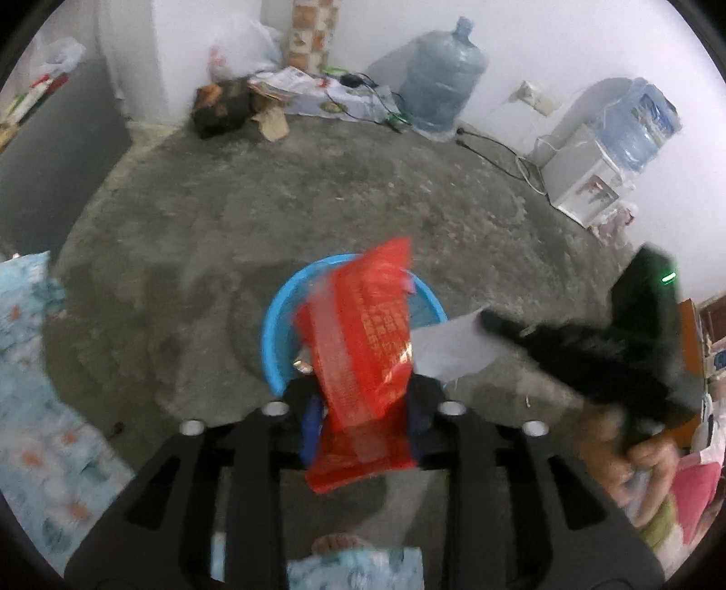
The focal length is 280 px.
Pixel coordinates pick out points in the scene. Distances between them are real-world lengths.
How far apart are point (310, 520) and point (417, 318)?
0.454m

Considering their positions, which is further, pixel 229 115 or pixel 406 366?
pixel 229 115

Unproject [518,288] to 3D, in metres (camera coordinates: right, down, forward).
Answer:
(0.444, 0.001, 0.722)

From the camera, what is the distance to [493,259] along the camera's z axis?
2.424 feet

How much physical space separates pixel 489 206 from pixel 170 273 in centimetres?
93.3

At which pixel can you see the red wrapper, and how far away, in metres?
[363, 359], 0.087 metres

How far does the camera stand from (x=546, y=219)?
0.900 metres

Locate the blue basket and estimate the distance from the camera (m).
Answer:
(278, 318), 0.336 m

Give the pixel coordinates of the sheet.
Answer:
[449,350]

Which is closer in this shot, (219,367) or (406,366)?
(406,366)

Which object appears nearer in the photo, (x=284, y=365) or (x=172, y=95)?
(x=284, y=365)

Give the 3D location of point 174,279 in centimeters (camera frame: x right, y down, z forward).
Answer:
(-42.4, -2.1, 51.9)

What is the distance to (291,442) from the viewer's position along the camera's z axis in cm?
6.6

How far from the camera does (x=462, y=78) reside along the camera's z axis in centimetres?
68.2

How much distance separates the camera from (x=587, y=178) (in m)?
0.769

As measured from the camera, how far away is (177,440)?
5.8 cm

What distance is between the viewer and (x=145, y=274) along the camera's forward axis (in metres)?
0.502

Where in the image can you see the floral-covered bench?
[41, 400]

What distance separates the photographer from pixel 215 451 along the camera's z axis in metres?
0.061

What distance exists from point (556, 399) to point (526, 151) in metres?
1.059

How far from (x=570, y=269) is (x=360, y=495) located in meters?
0.986

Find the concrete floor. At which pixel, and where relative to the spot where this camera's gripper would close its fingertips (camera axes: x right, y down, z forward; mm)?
(318,191), offset (-121, -288, 559)
